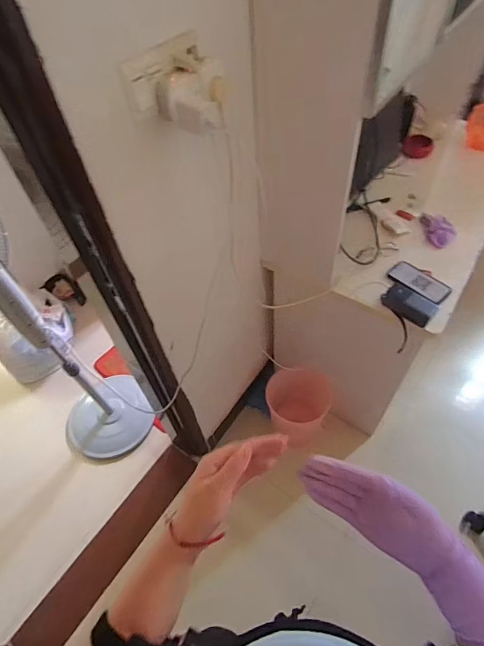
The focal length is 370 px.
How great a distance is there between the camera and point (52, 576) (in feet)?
4.611

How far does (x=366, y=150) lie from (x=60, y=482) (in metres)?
1.735

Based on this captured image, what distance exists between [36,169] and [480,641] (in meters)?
0.785

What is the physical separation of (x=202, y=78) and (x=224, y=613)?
1.675m

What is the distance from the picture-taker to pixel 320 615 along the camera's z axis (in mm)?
1271

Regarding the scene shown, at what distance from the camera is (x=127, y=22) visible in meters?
0.541

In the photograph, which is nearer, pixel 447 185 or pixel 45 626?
pixel 45 626

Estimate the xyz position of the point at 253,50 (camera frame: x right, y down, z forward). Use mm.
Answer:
(22, -551, 751)

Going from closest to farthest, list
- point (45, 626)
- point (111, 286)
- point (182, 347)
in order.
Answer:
point (111, 286) < point (182, 347) < point (45, 626)

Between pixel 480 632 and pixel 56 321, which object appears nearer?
pixel 480 632

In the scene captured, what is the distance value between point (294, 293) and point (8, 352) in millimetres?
1526

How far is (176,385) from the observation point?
3.620 feet

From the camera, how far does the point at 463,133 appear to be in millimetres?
1597

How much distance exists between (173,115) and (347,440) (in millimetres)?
1407

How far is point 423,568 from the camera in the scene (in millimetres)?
379

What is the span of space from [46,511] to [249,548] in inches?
33.62

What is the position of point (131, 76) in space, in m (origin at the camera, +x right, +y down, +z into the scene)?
(-0.167, -0.372, 0.561)

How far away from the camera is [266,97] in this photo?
0.811 m

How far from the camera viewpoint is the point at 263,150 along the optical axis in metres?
0.904

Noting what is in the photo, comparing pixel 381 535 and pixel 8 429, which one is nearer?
pixel 381 535

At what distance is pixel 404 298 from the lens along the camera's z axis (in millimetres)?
1021

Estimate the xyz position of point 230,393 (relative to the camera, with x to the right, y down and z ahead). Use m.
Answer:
(-0.048, 0.293, 1.534)

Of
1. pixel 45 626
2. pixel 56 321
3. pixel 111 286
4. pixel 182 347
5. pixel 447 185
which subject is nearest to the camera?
pixel 111 286
